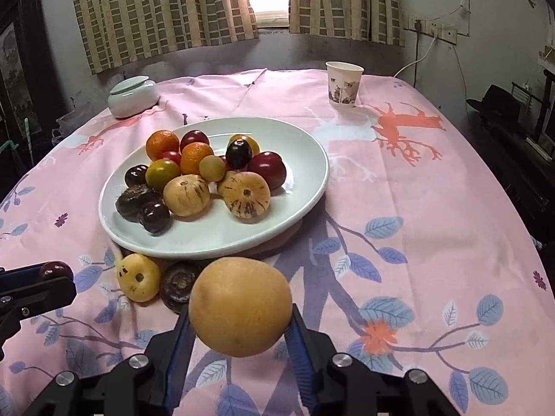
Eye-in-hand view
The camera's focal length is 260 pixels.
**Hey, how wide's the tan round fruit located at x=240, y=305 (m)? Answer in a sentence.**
I'd say 0.041 m.

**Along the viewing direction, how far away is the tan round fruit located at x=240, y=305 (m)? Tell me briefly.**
Depth: 0.091 m.

